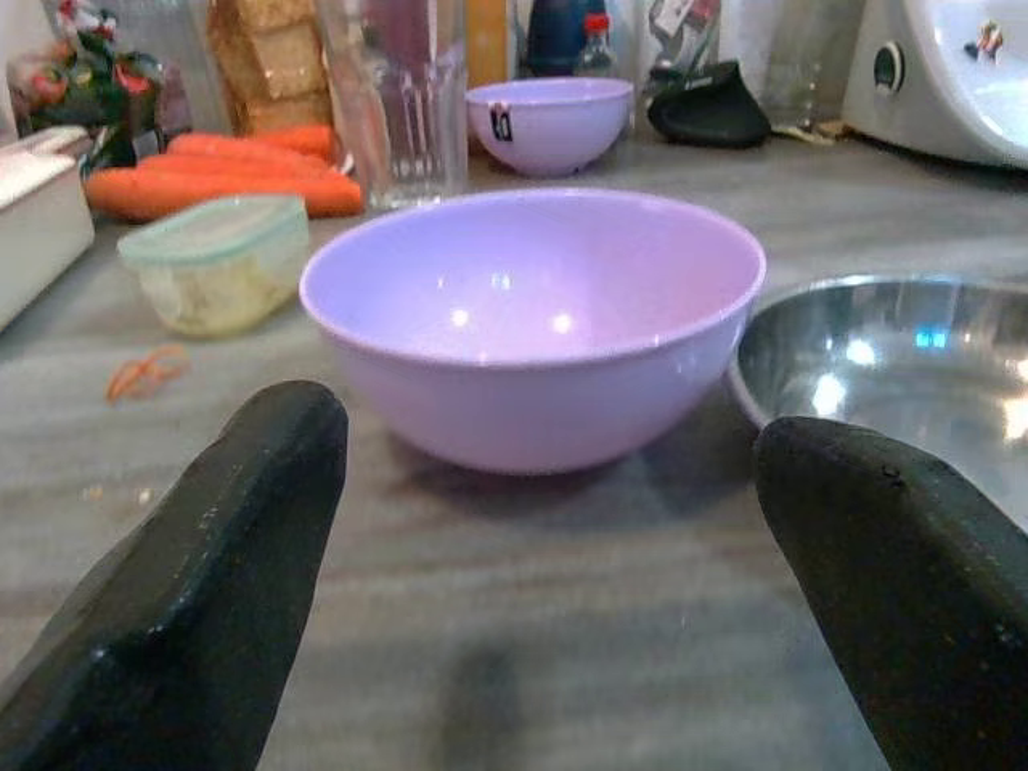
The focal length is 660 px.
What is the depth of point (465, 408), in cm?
16.7
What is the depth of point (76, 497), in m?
0.213
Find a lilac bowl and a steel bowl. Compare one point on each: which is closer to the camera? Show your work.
Lilac bowl: at (522, 330), depth: about 25.3 cm
Steel bowl: at (916, 360), depth: about 22.6 cm
Depths: 22.6 < 25.3
Answer: steel bowl
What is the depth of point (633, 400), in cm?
15.9
